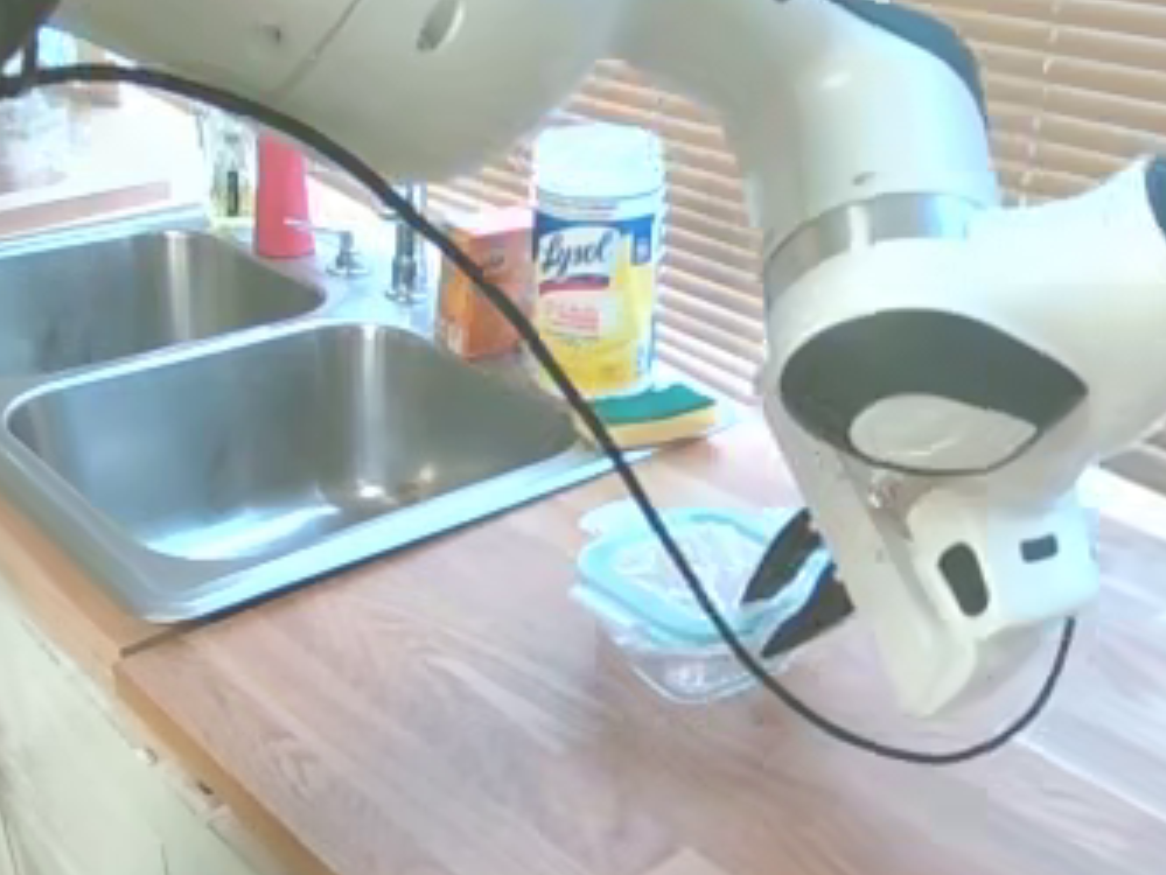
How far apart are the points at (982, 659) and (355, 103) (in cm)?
37.9
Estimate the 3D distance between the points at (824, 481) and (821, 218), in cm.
20.6
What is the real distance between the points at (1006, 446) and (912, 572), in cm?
14.6
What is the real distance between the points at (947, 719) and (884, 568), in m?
0.076
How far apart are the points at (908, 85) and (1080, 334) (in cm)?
11.3
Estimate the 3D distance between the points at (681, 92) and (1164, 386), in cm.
20.4
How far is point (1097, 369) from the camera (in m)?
0.490
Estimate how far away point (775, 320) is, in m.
0.505
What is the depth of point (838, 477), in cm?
67.0
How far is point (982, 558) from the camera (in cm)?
57.6
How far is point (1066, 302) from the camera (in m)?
0.472
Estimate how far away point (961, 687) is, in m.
0.609
